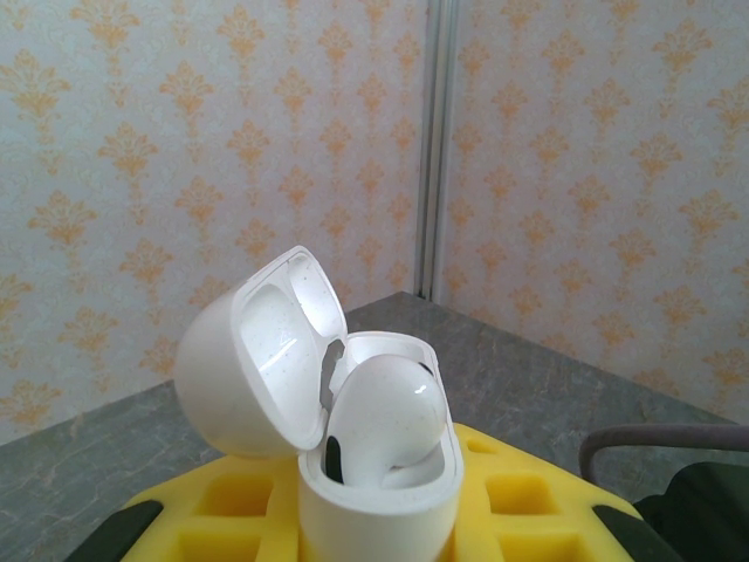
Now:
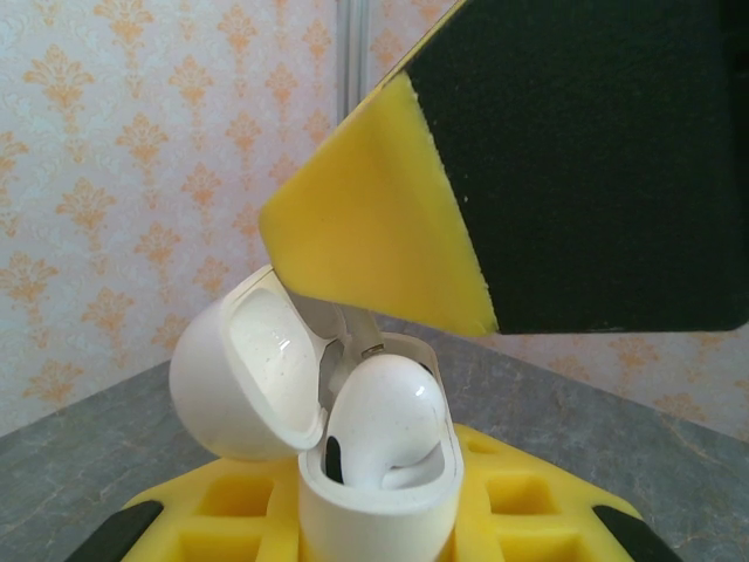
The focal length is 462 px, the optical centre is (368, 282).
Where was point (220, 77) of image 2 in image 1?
[317, 87]
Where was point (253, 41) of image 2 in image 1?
[348, 53]
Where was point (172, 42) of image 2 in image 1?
[278, 56]
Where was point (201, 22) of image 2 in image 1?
[304, 37]
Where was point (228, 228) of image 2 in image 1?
[317, 227]
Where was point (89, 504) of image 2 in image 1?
[191, 463]
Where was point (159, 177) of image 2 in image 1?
[260, 177]
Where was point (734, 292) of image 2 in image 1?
out of view
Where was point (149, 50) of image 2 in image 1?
[258, 63]
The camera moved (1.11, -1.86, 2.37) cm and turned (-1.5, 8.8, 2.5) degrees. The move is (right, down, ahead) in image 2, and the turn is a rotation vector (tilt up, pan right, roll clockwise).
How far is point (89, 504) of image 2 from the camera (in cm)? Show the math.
Same point in image 1: (191, 463)
Lens distortion: small
Without the rotation = (191, 463) rotated by (1.5, -8.8, -2.5) degrees = (115, 471)
Parallax in y = 471 - 504 = -33 px
Pixels from centre = 471 - 282 = 189 px
Depth = (focal length * move down - pixels from centre * move ahead) / parallax = (462 * (-1.86) - 189 * 2.37) / (-33) = (-859.32 - 447.93) / (-33) = -1307.25 / (-33) = 39.6 cm
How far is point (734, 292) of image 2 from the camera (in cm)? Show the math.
Same point in image 1: out of view, so can't triangulate
Depth by eye: about 5.6 cm
